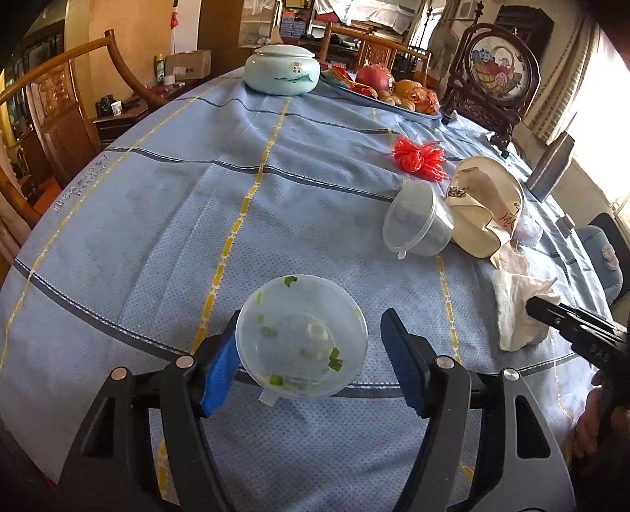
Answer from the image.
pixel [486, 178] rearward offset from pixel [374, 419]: 2.7 inches
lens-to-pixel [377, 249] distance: 6.8 inches
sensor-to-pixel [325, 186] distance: 8.0 inches
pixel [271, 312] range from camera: 4.0 inches
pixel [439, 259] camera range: 7.0 inches
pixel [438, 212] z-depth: 5.6 inches
